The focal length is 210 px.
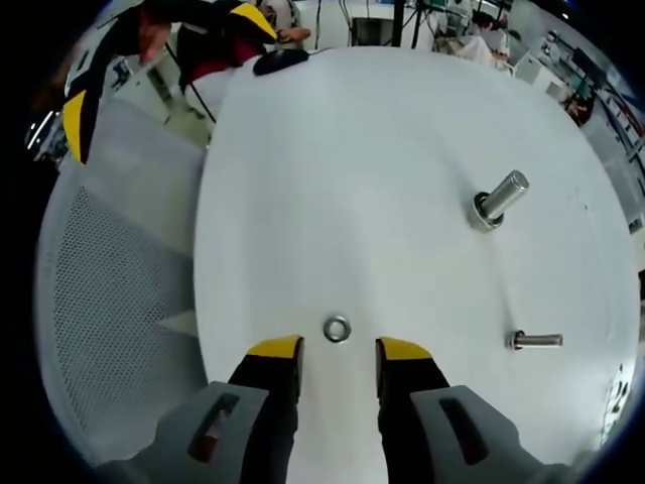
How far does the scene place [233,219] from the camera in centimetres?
17.5

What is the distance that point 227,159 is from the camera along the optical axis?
7.98 inches

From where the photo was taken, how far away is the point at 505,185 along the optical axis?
0.111 m

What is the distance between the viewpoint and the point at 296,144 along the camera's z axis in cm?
20.0

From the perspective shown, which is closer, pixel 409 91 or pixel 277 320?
pixel 277 320

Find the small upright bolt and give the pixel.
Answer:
(537,340)

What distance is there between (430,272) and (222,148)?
0.251m

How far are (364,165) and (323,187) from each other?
0.145 ft

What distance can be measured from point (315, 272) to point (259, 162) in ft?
0.415

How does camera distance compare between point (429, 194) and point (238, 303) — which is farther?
point (429, 194)

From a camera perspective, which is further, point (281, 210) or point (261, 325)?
point (281, 210)

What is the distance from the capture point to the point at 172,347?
5.27 inches

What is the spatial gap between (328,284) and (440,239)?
96 mm

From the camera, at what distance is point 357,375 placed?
0.416 feet

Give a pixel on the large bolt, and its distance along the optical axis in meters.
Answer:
[499, 200], 0.122 meters

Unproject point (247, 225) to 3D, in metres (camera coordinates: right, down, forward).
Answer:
(-0.070, -0.018, 0.172)

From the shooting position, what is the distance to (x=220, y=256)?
0.164 metres

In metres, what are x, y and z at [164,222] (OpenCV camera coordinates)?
(-0.164, -0.024, 0.166)

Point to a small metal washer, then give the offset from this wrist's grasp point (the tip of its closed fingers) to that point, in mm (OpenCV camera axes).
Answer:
[337,329], offset (1, -5, 14)

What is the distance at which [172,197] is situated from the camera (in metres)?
0.179
